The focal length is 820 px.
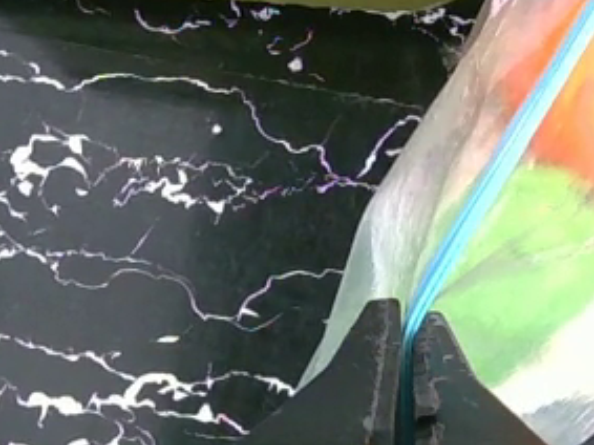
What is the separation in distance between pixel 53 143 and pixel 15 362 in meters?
0.109

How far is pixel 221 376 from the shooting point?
39.1 centimetres

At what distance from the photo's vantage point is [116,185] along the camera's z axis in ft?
1.365

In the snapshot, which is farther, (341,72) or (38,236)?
(38,236)

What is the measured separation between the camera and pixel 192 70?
409 millimetres

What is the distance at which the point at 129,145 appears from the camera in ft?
1.364

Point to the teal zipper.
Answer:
[586,32]

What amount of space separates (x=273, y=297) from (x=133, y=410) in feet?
0.288

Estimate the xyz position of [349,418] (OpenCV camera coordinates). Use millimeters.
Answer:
(6, 23, 96)

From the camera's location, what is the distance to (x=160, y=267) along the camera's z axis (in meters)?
0.405

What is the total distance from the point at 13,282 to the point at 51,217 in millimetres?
38

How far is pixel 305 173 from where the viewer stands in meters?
0.387

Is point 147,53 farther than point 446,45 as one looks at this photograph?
Yes

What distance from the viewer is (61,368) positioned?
0.417 meters

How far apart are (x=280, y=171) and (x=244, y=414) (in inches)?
4.51

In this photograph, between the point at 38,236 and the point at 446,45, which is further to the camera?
the point at 38,236

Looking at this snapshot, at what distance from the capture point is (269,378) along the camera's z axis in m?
0.384

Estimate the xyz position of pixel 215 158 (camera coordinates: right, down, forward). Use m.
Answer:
(-0.038, -0.031, 0.401)
